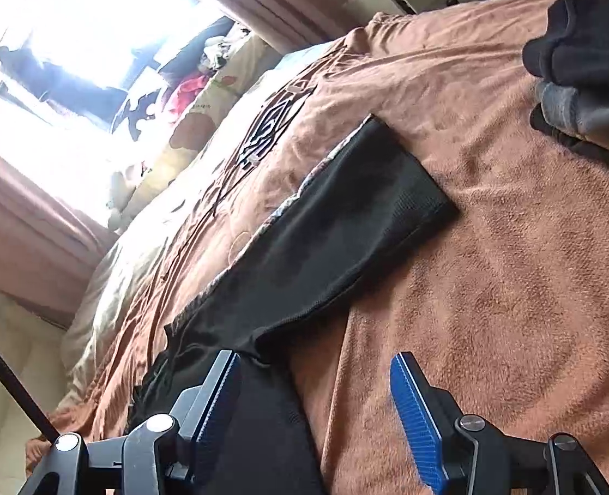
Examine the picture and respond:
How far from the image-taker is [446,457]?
0.066 m

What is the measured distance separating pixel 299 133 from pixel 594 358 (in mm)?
461

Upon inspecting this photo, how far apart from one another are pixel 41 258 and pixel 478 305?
188.5 centimetres

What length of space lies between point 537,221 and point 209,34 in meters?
1.751

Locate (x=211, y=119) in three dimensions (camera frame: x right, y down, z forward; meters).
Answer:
(-0.417, -0.577, 1.450)

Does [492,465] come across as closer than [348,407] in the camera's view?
Yes

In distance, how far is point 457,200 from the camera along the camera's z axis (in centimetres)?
23.3

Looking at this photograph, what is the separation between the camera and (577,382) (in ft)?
0.365

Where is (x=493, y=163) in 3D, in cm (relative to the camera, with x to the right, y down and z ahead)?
(13.5, -6.4, 22.0)

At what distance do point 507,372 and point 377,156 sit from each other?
0.232 meters

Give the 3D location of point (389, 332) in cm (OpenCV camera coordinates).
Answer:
(5.6, 5.6, 21.9)

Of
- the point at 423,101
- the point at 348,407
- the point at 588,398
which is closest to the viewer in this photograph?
the point at 588,398

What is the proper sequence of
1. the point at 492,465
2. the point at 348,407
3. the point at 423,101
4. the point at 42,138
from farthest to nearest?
the point at 42,138 > the point at 423,101 > the point at 348,407 > the point at 492,465

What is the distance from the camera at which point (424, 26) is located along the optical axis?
44.7 centimetres

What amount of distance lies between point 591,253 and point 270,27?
1.453 meters

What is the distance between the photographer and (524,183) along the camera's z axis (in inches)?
7.49

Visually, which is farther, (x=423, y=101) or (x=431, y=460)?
(x=423, y=101)

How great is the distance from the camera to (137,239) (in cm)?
114.4

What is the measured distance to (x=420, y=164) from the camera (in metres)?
0.278

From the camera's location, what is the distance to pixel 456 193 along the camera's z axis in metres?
0.236

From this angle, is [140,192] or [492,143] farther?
[140,192]

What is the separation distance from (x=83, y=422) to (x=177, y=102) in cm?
138.7

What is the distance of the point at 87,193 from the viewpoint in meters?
1.473
